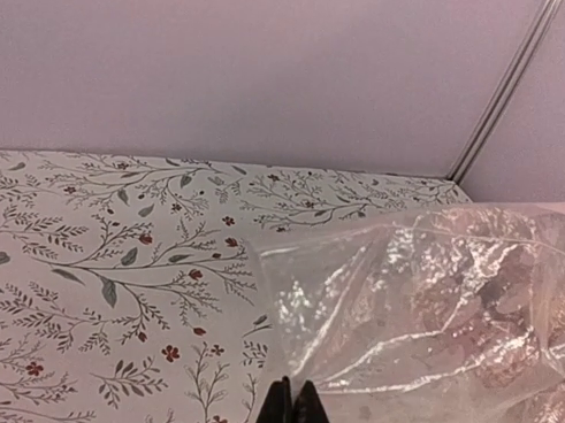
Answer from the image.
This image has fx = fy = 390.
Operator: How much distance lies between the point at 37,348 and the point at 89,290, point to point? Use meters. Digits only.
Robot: 0.085
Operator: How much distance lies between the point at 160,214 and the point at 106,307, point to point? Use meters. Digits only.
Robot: 0.158
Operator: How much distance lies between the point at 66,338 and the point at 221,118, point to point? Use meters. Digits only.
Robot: 0.392
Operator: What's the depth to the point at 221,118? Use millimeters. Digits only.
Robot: 585
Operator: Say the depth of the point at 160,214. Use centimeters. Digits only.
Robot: 48.0
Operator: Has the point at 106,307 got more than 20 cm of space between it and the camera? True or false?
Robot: true
